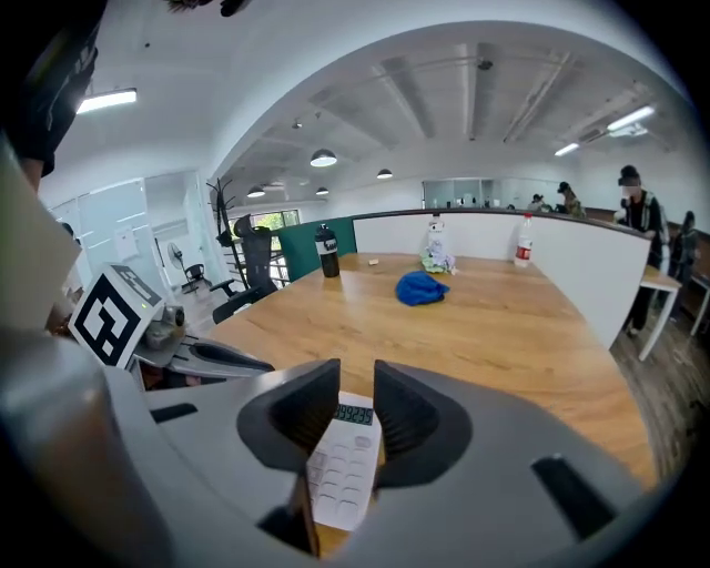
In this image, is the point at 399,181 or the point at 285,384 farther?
the point at 399,181

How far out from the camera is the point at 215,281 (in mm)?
3042

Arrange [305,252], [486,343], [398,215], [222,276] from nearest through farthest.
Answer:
[486,343], [398,215], [305,252], [222,276]

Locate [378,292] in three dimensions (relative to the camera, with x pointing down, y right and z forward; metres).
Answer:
(0.035, 0.068, 0.503)

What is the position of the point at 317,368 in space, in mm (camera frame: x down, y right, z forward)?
(54, -24, 94)

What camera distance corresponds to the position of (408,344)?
29.5cm

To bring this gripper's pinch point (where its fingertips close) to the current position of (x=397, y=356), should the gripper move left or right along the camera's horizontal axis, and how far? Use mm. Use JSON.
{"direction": "right", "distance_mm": 79}

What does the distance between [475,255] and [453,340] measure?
0.58m

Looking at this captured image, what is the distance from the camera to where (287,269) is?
53.44 inches

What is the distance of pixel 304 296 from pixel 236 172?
5.50 meters

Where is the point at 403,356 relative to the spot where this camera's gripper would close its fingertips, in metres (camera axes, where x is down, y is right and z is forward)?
(0.079, 0.088, 0.165)

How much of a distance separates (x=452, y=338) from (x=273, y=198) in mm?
6124

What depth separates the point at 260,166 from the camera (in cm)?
399.7

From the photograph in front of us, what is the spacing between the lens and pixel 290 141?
10.759ft

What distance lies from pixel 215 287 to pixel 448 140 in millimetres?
6206

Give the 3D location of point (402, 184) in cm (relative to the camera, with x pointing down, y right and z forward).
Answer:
(-312.5, 147.8, 490.1)

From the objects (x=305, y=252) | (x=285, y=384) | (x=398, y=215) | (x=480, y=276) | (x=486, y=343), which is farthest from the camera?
(x=305, y=252)

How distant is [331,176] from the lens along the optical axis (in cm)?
571.2

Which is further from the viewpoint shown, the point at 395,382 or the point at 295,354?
the point at 295,354

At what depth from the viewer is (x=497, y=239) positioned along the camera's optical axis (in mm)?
596

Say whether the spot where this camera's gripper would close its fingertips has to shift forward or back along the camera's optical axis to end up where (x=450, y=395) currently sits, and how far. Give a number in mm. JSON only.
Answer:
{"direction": "back", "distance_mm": 47}

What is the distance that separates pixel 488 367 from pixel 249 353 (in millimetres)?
460

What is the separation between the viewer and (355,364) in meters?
0.27

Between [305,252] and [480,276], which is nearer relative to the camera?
[480,276]

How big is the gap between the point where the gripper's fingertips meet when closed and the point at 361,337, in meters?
0.23

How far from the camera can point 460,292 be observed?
435 mm

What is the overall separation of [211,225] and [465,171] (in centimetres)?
625.7
